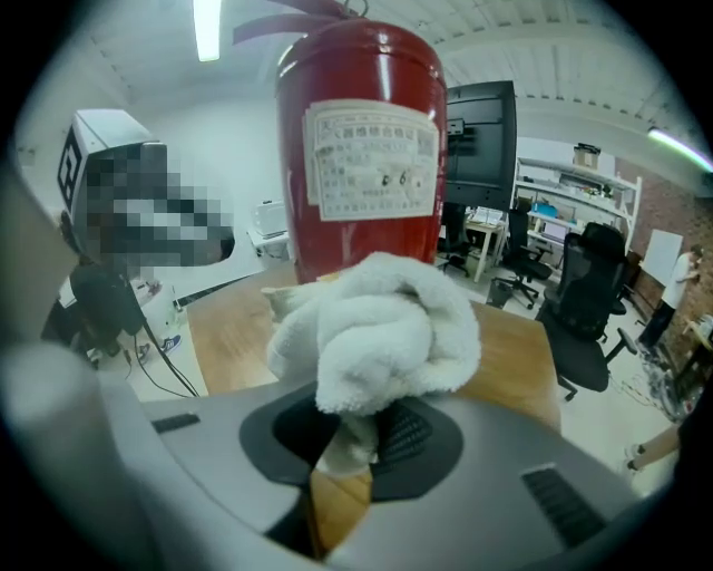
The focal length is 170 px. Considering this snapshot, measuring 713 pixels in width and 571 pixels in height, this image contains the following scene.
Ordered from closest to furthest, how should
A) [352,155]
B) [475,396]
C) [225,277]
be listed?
[352,155]
[475,396]
[225,277]

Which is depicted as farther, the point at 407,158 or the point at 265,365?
the point at 265,365

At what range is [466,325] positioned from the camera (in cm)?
7.1

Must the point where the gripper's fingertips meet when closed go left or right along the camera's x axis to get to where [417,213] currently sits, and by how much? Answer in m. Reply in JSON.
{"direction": "right", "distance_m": 0.042}

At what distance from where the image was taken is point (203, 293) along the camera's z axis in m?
1.795

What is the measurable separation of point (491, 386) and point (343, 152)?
1.241 feet

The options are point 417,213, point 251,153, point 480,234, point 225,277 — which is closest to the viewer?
point 417,213

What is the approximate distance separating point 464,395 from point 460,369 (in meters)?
0.247

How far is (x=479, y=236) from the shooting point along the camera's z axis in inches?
89.19

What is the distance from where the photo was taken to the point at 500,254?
2252mm

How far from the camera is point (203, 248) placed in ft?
0.316

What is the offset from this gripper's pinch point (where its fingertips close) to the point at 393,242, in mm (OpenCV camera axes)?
(29, -76, -15)

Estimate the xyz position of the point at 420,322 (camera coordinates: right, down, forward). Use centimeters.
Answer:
(2.9, 1.8, 7.1)

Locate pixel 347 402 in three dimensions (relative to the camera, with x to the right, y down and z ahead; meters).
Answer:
(-0.003, 0.049, 0.060)

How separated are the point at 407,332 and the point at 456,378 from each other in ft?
0.114

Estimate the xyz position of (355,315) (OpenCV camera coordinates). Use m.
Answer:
(0.000, 0.016, 0.082)

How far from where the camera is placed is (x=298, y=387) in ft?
0.241

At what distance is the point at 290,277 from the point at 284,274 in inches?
1.50

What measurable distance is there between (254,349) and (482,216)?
2.600m

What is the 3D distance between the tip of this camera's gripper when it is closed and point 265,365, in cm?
27.5

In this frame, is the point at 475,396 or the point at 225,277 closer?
the point at 475,396

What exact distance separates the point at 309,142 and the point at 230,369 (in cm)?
39.6

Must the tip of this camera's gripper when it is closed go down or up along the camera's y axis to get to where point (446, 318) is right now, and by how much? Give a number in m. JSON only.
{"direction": "up", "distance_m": 0.037}

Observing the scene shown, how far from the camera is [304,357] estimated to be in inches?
4.00

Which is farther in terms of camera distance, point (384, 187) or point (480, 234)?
point (480, 234)

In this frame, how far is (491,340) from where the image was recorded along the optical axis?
307mm

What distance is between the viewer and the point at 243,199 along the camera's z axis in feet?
5.516
